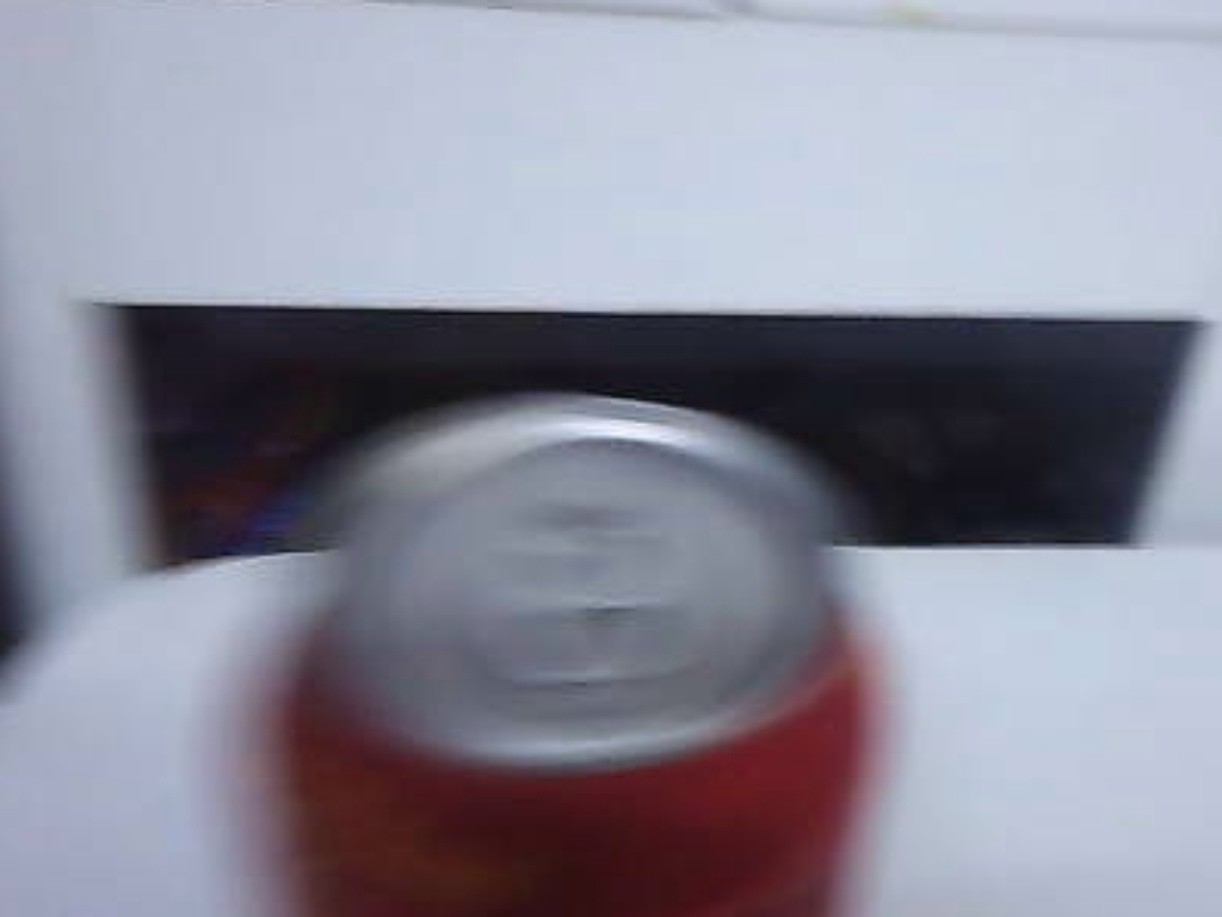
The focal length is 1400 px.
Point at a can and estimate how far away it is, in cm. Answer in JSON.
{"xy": [578, 717], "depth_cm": 12.8}
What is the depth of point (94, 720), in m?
0.27
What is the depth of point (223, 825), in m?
0.25
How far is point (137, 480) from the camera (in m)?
0.34
